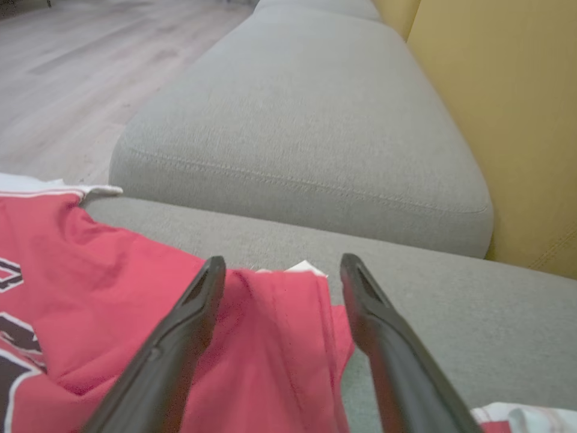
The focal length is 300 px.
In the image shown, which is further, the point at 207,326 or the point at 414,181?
the point at 414,181

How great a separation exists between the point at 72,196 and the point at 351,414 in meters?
0.267

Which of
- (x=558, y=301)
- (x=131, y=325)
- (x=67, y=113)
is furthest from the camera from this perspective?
(x=67, y=113)

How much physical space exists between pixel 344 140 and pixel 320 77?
0.199 metres

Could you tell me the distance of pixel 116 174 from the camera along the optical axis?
0.397 metres

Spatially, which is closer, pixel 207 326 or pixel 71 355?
pixel 207 326

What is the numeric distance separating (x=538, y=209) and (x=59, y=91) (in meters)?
1.570

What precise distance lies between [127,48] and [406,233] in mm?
1882

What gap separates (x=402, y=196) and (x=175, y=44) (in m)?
1.894

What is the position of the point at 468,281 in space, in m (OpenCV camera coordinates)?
(0.155, 0.056, 0.254)

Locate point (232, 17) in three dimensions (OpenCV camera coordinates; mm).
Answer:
(-447, -1588, 2451)

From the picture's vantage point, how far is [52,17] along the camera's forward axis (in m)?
1.940

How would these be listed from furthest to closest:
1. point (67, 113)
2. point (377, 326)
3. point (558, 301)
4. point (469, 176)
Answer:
point (67, 113) > point (469, 176) > point (558, 301) > point (377, 326)

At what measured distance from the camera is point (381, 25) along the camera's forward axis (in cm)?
107.6

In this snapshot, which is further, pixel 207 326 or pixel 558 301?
pixel 558 301

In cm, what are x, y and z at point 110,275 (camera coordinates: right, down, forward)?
(-11.6, 3.8, 18.6)

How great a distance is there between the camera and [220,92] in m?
0.473

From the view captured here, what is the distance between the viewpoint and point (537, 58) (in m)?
0.445

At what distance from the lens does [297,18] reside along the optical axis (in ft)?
3.005

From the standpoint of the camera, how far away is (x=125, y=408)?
0.174 ft

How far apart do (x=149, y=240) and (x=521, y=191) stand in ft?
1.552

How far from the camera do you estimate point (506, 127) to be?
477 mm

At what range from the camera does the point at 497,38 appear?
56.3 cm
